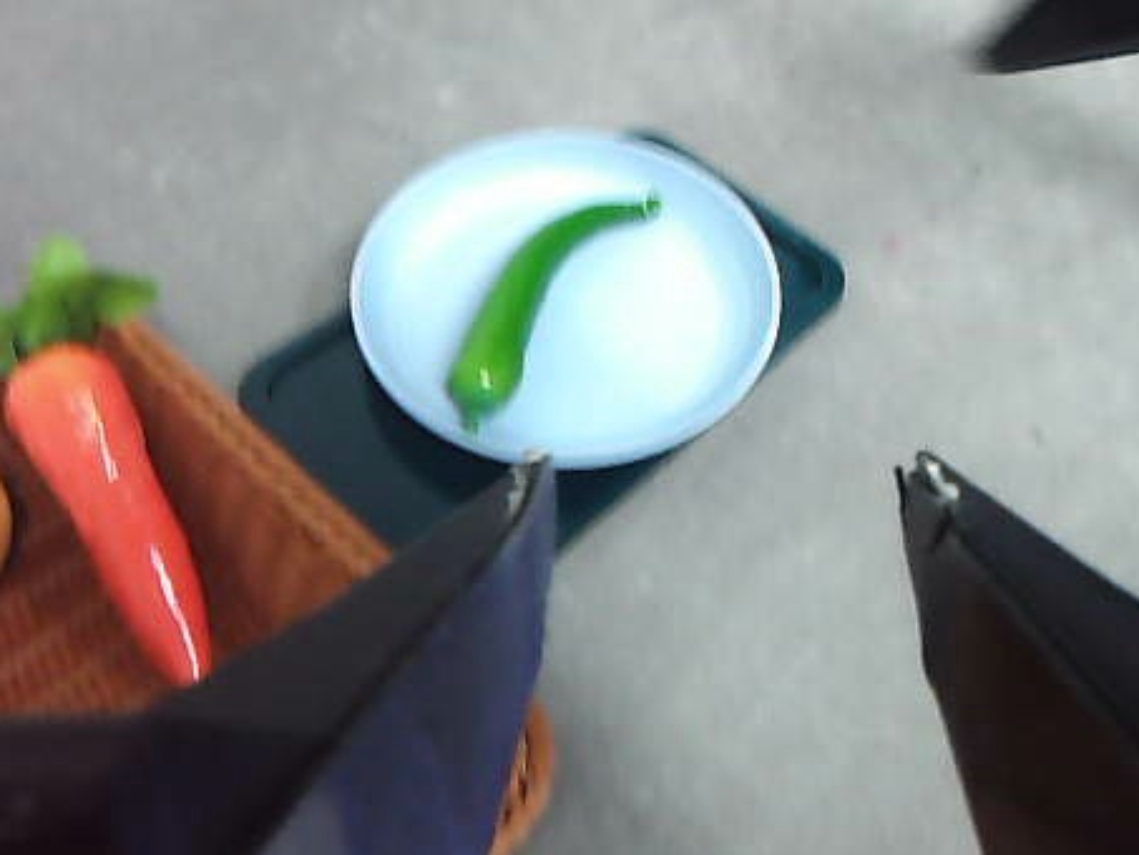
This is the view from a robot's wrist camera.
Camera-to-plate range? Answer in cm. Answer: about 57 cm
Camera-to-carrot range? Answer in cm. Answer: about 43 cm
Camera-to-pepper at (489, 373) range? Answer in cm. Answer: about 51 cm
